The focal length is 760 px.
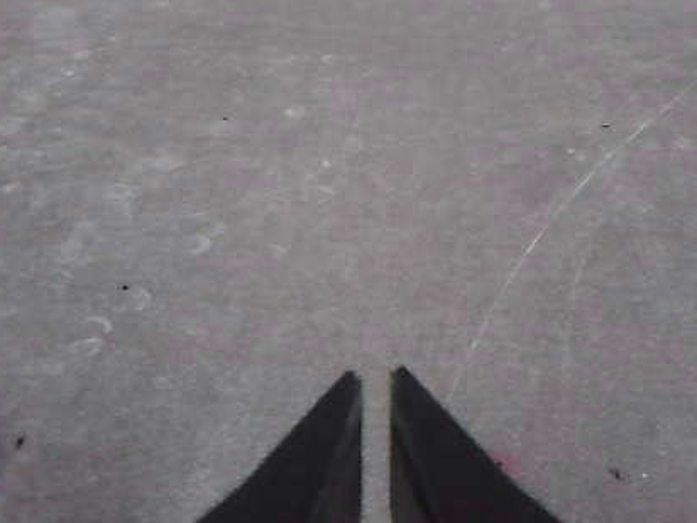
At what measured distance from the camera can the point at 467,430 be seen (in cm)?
26.9

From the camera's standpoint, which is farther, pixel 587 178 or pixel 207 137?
pixel 207 137

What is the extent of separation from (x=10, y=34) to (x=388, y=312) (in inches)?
15.49

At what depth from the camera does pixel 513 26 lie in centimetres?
59.0

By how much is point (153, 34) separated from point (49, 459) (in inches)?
15.10

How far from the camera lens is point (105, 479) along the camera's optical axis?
252mm

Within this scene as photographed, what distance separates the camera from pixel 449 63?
1.732ft

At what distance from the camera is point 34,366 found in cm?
29.1

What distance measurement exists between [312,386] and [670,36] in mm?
454

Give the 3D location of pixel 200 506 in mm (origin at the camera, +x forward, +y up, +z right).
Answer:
(245, -76, -46)

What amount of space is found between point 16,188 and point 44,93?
110 millimetres

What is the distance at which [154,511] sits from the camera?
0.797 feet

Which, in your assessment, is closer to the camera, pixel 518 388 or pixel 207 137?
pixel 518 388

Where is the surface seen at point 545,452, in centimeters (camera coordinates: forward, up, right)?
(26.2, -6.5, 6.7)

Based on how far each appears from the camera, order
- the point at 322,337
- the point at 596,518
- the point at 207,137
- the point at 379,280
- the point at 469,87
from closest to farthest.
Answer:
the point at 596,518 → the point at 322,337 → the point at 379,280 → the point at 207,137 → the point at 469,87

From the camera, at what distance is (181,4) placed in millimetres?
613

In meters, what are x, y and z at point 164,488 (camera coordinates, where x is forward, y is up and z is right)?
(0.250, -0.072, -0.058)

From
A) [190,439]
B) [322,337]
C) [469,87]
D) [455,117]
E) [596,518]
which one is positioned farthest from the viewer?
[469,87]

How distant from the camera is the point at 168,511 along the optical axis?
243mm

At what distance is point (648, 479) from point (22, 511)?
0.650ft

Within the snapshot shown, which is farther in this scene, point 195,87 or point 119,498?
point 195,87

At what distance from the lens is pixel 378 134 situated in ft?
1.450

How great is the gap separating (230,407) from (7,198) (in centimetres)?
18.1
